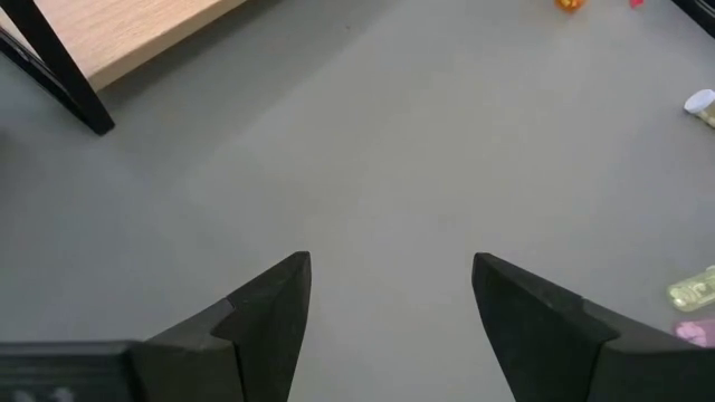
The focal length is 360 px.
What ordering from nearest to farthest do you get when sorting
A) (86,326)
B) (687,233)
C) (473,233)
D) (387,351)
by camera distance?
1. (86,326)
2. (387,351)
3. (473,233)
4. (687,233)

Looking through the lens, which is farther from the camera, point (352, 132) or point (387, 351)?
point (352, 132)

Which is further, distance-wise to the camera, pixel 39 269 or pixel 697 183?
pixel 697 183

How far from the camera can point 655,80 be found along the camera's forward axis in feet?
1.349

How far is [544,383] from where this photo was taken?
7.2cm

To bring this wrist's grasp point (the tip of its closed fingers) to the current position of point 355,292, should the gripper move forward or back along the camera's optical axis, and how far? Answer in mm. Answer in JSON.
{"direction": "forward", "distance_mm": 120}

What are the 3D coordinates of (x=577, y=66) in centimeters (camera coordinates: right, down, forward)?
(22.9, -14.7, 38.0)

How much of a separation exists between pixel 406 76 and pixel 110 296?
0.261 meters

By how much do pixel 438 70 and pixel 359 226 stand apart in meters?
0.168

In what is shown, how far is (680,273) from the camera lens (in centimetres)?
31.5

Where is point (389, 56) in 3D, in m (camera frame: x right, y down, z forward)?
(0.025, -0.128, 0.310)

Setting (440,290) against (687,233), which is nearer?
(440,290)

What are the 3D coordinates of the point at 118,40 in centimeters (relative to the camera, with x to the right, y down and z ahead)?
(-13.3, -9.1, 19.8)

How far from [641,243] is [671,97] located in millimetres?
213

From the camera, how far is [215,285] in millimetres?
208

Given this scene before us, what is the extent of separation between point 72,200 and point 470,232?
0.255m

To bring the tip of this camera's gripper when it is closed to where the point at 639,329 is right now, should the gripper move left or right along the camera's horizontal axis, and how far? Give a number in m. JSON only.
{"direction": "right", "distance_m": 0.038}

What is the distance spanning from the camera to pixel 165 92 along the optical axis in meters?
0.241

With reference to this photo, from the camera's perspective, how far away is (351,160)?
26.3 cm

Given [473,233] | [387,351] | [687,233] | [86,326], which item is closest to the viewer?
[86,326]

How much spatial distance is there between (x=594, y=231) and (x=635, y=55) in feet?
0.850

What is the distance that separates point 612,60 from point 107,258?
0.508m

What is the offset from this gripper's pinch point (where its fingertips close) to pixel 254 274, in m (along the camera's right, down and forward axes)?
(-0.074, 0.022, 0.107)

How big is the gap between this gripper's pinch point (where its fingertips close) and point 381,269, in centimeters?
13.3

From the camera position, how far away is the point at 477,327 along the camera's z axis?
244mm

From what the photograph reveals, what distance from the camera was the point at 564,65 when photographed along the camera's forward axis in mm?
375

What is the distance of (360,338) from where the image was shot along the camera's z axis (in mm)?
220
